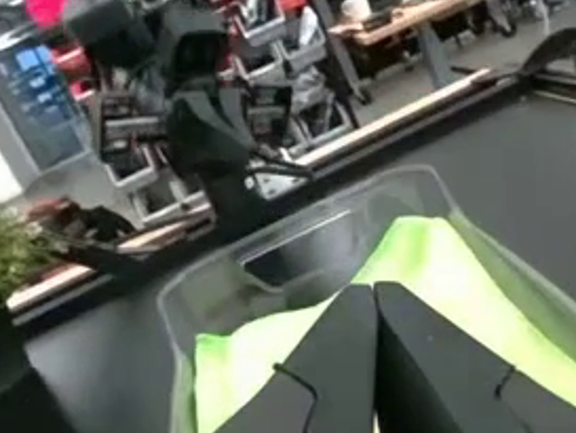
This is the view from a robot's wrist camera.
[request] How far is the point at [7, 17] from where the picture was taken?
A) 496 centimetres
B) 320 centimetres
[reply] A) 496 centimetres
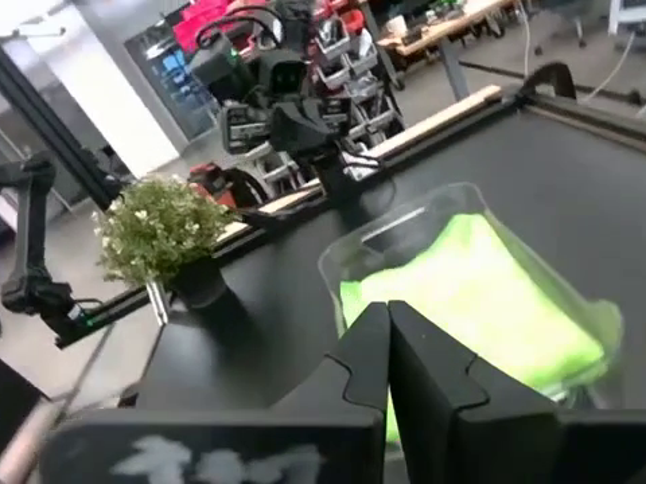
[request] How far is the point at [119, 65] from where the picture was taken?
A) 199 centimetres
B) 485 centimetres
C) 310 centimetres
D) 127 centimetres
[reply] B) 485 centimetres
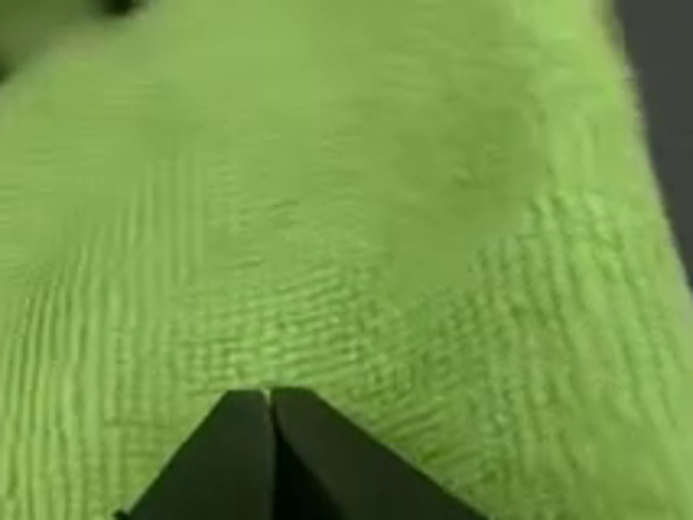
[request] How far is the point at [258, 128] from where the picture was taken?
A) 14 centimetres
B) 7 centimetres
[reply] A) 14 centimetres
